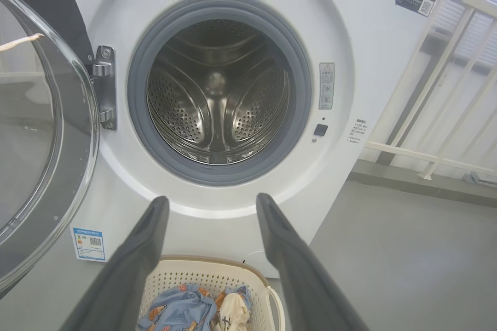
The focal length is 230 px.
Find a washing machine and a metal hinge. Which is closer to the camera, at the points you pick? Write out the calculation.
Washing machine: at (111, 104), depth ≈ 39.5 cm
Metal hinge: at (103, 67), depth ≈ 35.4 cm
Compare the depths: 35.4 < 39.5
Answer: metal hinge
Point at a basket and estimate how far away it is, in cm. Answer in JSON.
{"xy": [216, 274], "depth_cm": 53.8}
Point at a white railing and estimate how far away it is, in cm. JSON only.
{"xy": [455, 134], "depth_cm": 140.7}
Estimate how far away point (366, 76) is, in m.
0.380
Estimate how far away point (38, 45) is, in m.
0.217
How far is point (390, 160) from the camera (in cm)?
161.7
